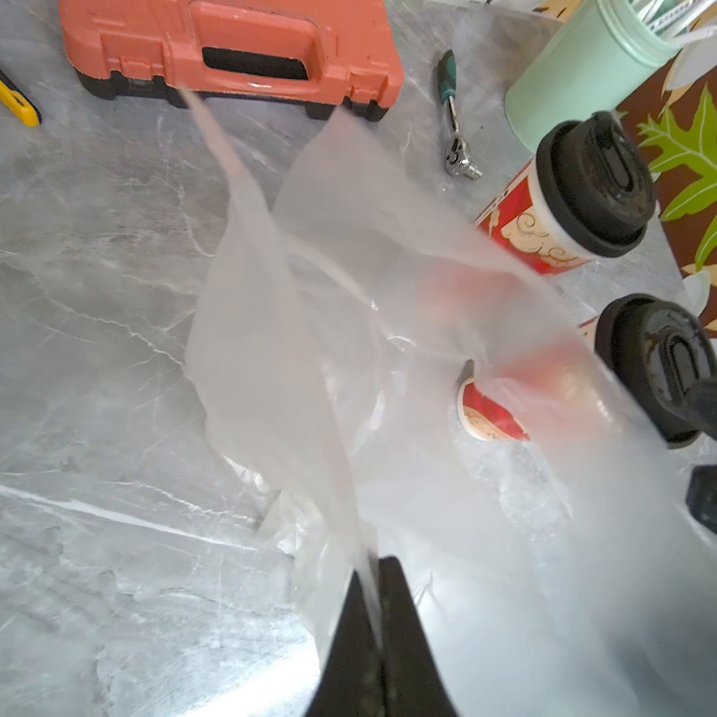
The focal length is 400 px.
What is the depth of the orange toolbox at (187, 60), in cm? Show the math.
Actual size: about 26.2 cm
Edge pixels: (69, 60), (400, 60)
Size in the image = 400 - 69 = 331 px
Depth = focal length * actual size / size in the image = 400 * 26.2 / 331 = 31.7 cm
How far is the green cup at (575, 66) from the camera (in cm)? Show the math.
Actual size: about 9.9 cm
Edge pixels: (550, 38), (612, 109)
Size in the image = sqrt((612 - 550)^2 + (109 - 38)^2) = 94 px
Depth = focal length * actual size / size in the image = 400 * 9.9 / 94 = 42.1 cm
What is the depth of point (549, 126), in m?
0.480
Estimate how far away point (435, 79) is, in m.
0.475
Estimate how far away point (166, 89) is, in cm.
31.7
